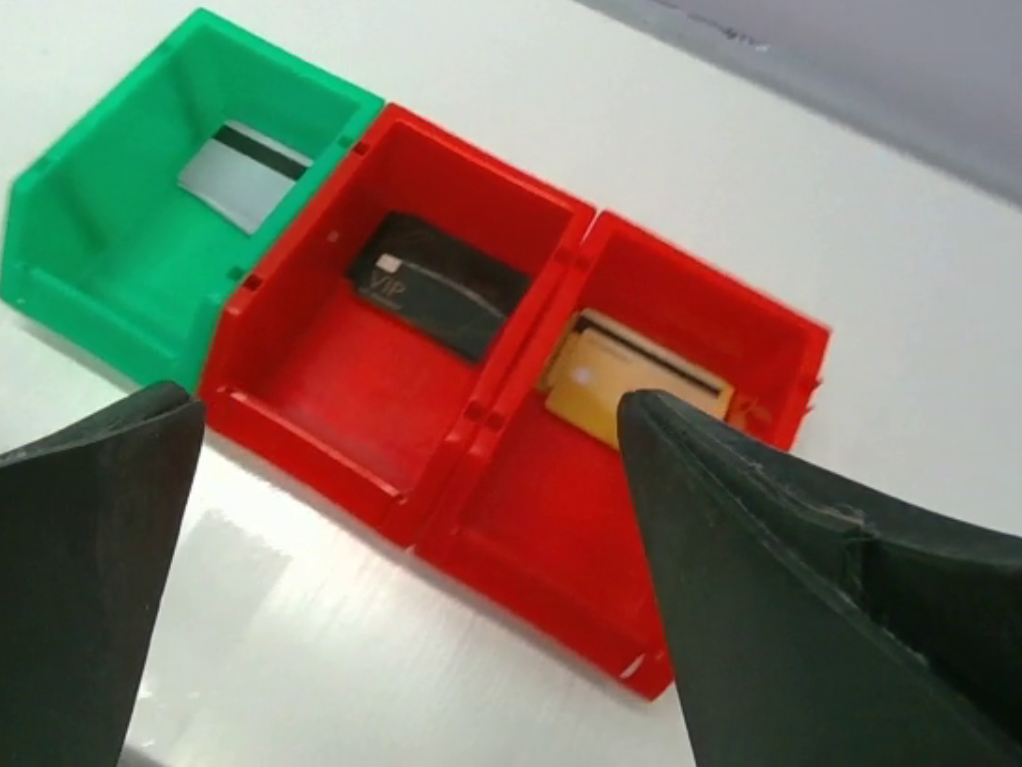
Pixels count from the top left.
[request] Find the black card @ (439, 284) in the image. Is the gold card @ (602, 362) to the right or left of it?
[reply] right
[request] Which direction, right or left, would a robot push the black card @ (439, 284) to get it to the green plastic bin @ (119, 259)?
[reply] left
